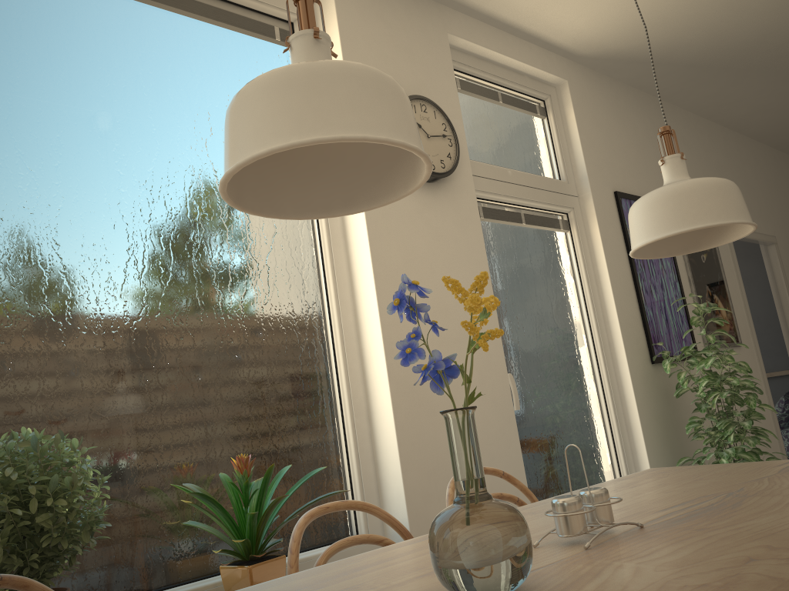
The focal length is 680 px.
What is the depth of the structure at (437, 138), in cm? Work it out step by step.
Edges: (420, 95), (439, 179)
Actual size ≈ 36.3 cm
Size in pixels = √((439 - 420)² + (179 - 95)²) = 86 px
Distance from the camera = focal length · actual size / size in pixels = 680 · 36.3 / 86 = 287.0 cm
